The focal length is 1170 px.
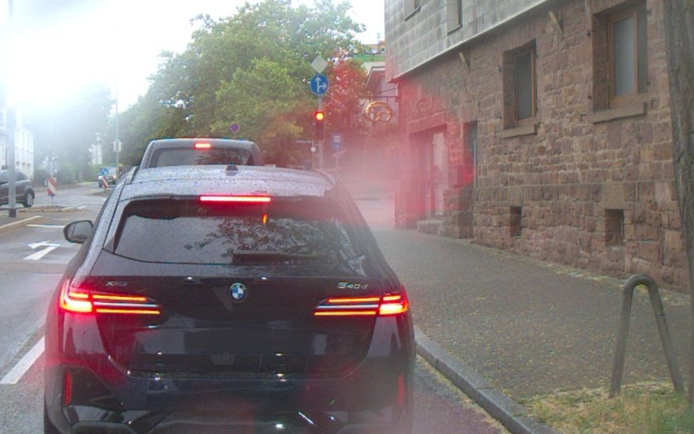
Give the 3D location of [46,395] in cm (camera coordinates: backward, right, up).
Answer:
(-519, -134, -76)

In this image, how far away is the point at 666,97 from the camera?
44.2ft

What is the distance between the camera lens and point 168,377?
17.3ft

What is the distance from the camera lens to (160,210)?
540cm

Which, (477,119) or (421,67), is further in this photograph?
(421,67)

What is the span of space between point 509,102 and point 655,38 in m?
5.67

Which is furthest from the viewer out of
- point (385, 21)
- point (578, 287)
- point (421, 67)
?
point (385, 21)

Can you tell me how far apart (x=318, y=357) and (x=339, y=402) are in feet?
0.71

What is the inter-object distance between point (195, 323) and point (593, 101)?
11218 mm

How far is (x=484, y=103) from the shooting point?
20666 mm

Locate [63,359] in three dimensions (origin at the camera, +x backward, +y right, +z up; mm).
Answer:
(-5198, -1267, -610)

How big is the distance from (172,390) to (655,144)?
9.70m

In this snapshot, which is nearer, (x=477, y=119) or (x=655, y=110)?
(x=655, y=110)

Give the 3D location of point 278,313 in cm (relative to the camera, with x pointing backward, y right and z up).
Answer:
(-530, -31, -41)

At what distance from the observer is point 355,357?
210 inches

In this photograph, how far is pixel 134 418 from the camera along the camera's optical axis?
5.23 meters

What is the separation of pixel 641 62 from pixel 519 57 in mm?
4845

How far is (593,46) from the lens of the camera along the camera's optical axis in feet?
50.9

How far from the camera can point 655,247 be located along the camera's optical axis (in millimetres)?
13602

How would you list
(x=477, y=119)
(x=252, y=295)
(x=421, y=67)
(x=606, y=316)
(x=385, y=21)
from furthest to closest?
1. (x=385, y=21)
2. (x=421, y=67)
3. (x=477, y=119)
4. (x=606, y=316)
5. (x=252, y=295)

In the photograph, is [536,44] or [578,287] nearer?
[578,287]

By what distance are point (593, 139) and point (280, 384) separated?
1115 centimetres

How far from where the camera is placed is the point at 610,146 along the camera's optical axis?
49.4 feet
